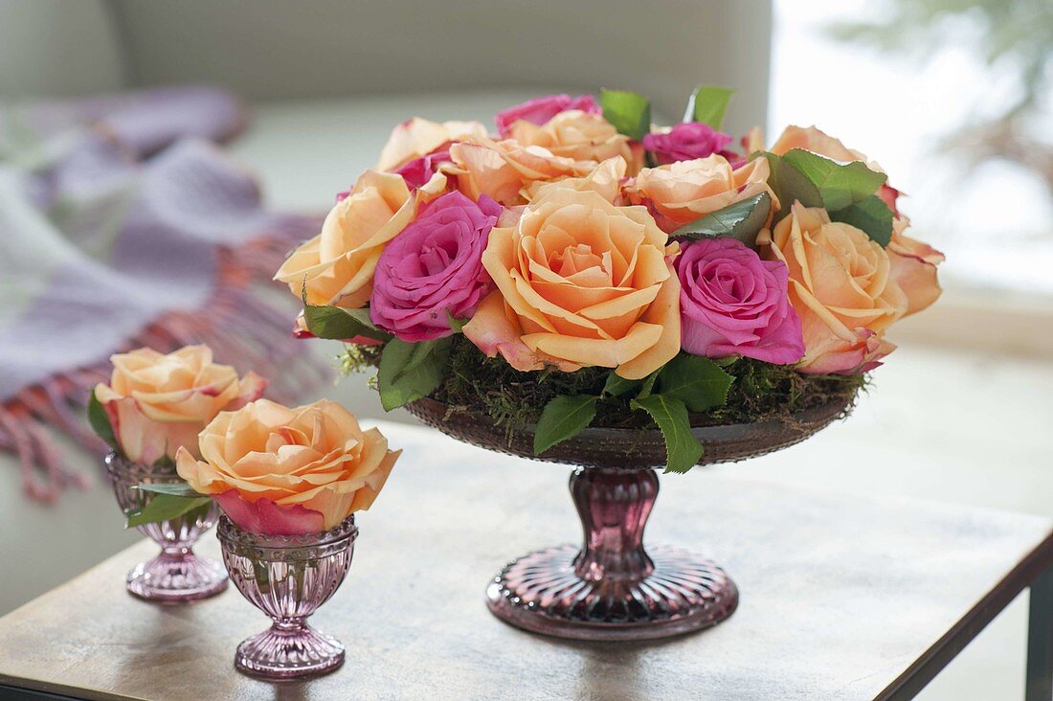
> Real size comparison: the peach rose bloom at (290,464) versus the small glass cup at (287,596). Which is bigger? Return JSON.
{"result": "peach rose bloom"}
> Camera distance of the rose in small glass cup at (287,518) in centimeters? Return JSON.
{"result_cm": 99.4}
> How much length does the rose in small glass cup at (287,518) have in centimeters? Return JSON.
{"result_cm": 12.7}
> Which is the longer object end to end, the rose arrangement at (612,265) or the green moss base at (612,411)? Return JSON.
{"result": "rose arrangement"}
> How far off is the peach rose bloom at (290,464) from whoever took this picture in centimeters? Return JSON.
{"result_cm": 99.1}
> depth of the green moss base at (612,411)
Report lengths in centimeters. Return JSON.
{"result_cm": 102.2}
